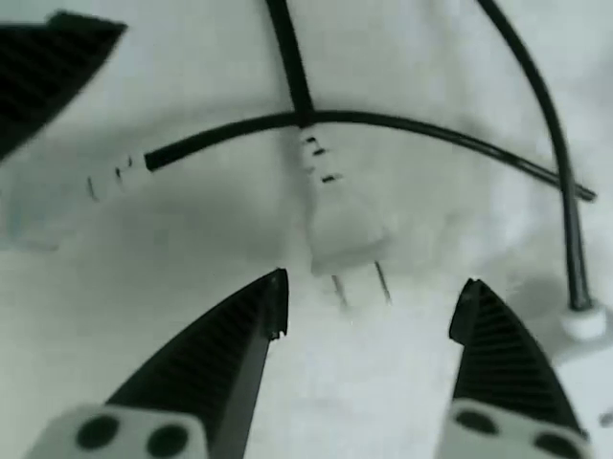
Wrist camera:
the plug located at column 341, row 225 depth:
5.1 in
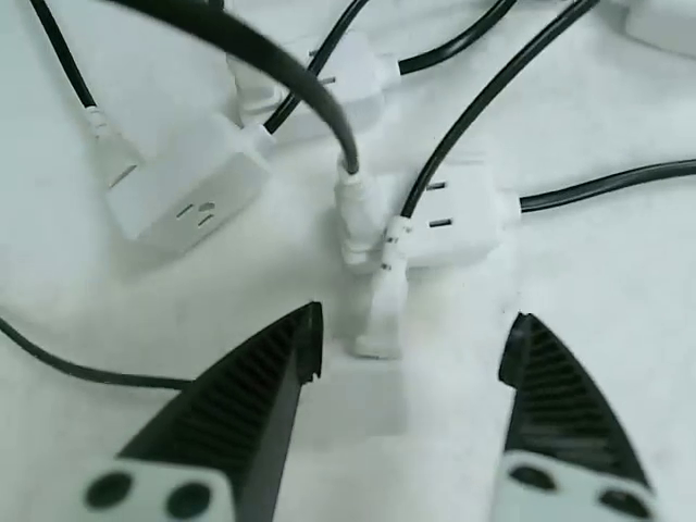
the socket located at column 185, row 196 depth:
5.9 in
